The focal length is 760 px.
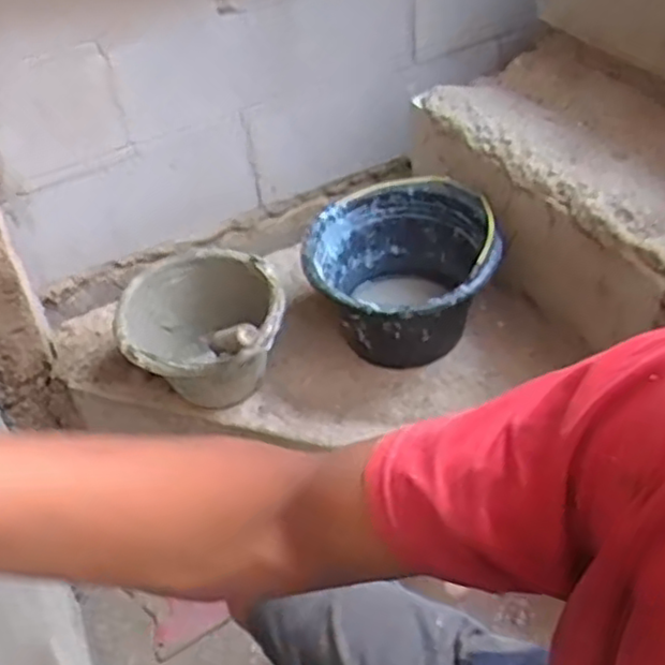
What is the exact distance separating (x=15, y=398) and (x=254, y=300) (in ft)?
1.429

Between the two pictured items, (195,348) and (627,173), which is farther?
(195,348)

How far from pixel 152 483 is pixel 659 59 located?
105.4 centimetres

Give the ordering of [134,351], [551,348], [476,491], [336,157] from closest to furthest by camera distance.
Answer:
1. [476,491]
2. [134,351]
3. [551,348]
4. [336,157]

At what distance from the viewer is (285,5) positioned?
1.413 meters

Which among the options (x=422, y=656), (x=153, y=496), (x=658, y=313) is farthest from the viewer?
(x=658, y=313)

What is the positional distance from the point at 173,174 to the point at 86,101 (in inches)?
8.20

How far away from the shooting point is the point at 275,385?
1.229 meters

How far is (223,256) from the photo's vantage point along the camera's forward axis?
3.928ft

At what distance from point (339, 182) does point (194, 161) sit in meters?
0.329

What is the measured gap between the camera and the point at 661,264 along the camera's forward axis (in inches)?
37.12

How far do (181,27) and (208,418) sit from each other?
2.184 feet

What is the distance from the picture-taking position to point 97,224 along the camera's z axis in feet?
4.636

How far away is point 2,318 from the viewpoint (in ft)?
3.867

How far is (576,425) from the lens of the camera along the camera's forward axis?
1.036ft

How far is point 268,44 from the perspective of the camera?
143.8 cm

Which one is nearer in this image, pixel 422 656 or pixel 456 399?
pixel 422 656

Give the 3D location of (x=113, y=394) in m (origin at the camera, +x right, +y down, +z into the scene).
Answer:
(-0.367, 0.103, 1.269)

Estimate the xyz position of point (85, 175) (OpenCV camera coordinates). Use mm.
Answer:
(-437, -277, 1343)

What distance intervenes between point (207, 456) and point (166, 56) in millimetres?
1081

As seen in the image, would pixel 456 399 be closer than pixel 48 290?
Yes

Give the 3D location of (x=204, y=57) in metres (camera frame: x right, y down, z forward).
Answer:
(-0.228, -0.490, 1.356)

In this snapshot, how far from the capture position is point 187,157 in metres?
1.428
